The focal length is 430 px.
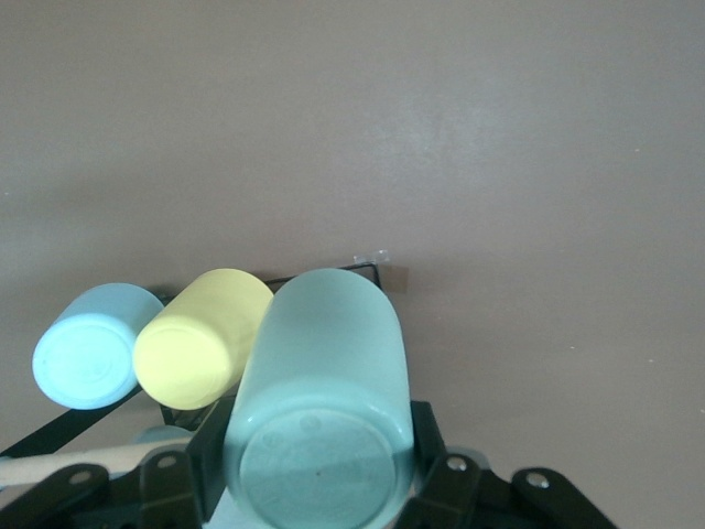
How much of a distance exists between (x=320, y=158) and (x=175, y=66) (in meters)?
0.15

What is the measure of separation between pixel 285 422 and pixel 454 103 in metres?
0.32

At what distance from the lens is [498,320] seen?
1.249 feet

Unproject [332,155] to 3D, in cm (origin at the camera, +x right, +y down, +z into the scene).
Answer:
(-2.0, -9.6, 37.2)

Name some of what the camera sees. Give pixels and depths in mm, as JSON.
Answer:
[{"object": "yellow cup", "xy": [199, 336], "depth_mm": 226}]

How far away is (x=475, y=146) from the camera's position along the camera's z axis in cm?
36.1

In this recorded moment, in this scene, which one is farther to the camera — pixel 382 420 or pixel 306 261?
pixel 306 261

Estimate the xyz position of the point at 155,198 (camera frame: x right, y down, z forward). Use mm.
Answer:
(-183, -62, 389)

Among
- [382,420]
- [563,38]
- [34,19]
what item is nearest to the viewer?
[382,420]

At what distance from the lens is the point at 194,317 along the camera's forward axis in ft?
0.76

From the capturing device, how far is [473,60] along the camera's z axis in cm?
35.1

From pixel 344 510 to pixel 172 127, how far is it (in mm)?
360

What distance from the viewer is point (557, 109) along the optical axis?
352 mm

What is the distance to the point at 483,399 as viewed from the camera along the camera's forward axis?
0.39 m

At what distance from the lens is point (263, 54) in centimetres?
36.4

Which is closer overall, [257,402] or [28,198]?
[257,402]

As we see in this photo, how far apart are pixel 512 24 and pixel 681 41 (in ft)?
0.43

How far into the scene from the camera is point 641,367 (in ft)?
1.23
